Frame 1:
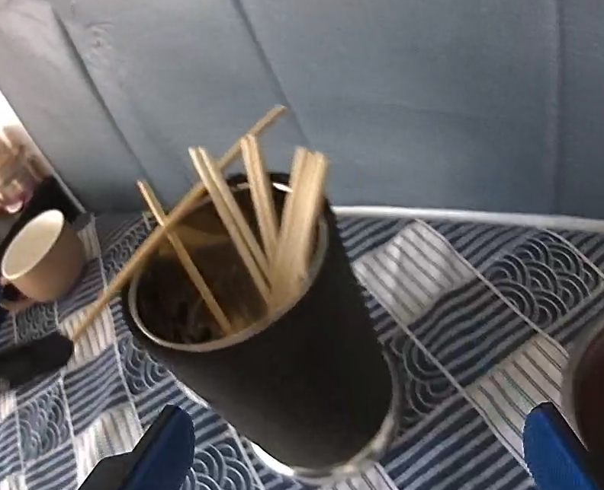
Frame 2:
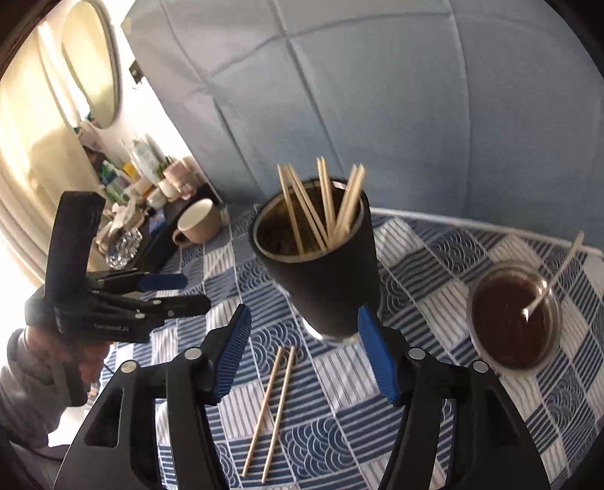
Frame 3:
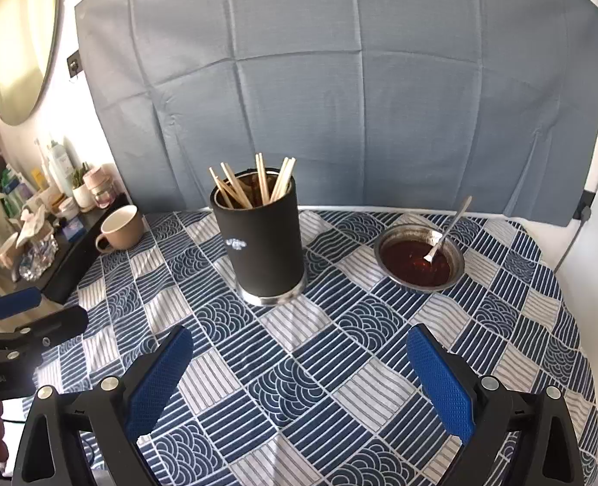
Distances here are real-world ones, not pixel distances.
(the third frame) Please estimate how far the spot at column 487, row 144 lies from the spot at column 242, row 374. They're about 21.6 inches apart.
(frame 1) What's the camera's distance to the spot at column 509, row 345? 11.6 inches or so.
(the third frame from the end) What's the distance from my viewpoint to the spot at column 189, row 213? Its depth is about 9.4 inches.
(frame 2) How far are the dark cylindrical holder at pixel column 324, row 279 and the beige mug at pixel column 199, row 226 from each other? The distance is about 14.8 inches.
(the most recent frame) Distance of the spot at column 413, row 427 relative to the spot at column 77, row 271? Around 26.4 inches, point to point.
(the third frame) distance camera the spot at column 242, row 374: It's about 11.7 inches away.
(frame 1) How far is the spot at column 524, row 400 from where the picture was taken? Around 10.4 inches.
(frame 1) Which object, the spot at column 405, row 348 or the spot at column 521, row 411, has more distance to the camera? The spot at column 405, row 348, by depth.
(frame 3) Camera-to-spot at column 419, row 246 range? 16.3 inches from the camera.
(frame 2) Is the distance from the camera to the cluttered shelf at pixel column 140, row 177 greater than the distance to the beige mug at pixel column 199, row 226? yes
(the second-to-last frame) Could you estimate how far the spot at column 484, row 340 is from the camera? Depth: 7.2 inches.
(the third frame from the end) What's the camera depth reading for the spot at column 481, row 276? Looks like 13.3 inches.
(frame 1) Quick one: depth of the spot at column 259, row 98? Looks like 14.1 inches.
